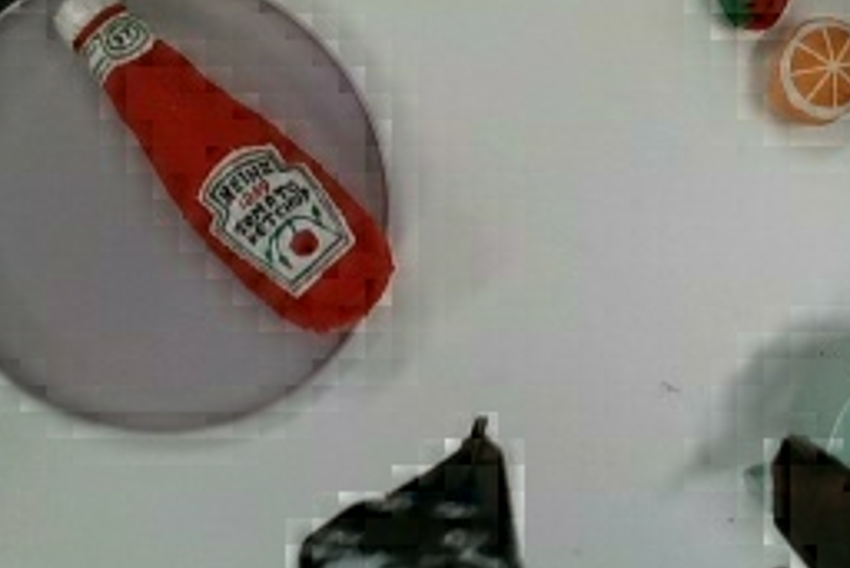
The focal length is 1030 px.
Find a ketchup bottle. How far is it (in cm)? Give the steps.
Pixel: (277, 217)
Edges: (175, 198), (257, 115)
Size in the image = √((257 − 175)² + (198 − 115)²) = 117 px
True size ≈ 5.6 cm
Depth = focal length × true size ÷ size in the image = 1030 × 5.6 ÷ 117 = 49.3 cm
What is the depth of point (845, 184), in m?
0.56
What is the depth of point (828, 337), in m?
0.56
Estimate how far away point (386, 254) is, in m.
0.50
